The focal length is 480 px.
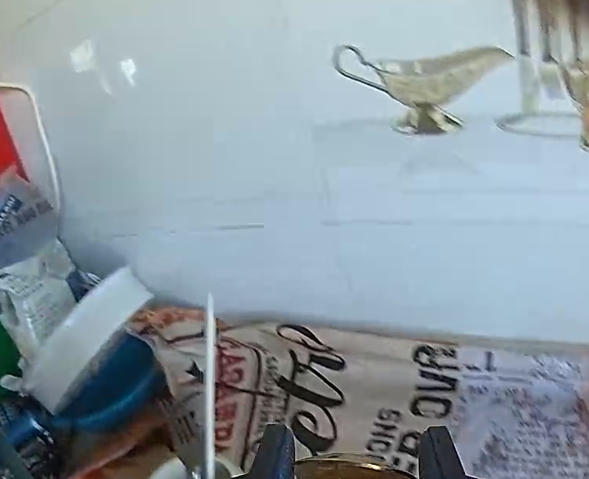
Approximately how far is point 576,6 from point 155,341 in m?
0.490

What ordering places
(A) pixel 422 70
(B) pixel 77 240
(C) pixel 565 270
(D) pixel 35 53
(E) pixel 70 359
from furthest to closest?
(B) pixel 77 240
(D) pixel 35 53
(E) pixel 70 359
(C) pixel 565 270
(A) pixel 422 70

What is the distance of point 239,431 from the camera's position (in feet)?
1.546

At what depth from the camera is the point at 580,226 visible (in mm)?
339

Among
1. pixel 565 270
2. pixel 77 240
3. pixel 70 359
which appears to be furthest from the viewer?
pixel 77 240

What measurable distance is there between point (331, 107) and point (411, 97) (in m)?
0.067

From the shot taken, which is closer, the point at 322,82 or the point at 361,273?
the point at 322,82

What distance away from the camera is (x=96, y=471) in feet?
1.531

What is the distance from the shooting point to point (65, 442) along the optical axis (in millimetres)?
460

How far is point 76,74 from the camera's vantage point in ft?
1.533

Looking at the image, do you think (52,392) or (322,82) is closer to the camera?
(322,82)

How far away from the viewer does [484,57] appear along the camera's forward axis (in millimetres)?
312

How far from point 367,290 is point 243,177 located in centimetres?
16.2

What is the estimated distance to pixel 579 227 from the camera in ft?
1.114

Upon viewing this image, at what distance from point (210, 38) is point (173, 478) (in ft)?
1.181

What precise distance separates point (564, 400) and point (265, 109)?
1.248 feet

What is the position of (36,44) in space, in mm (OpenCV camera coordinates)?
(-294, -231, 466)

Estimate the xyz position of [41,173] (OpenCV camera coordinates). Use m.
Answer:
(-0.328, -0.097, 0.568)

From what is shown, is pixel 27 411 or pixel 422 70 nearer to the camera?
pixel 422 70

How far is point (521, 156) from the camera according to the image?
1.099 feet

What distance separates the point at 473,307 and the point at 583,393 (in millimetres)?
141

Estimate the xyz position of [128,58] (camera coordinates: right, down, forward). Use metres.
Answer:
(-0.163, -0.180, 0.433)

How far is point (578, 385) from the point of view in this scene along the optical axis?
0.395 meters
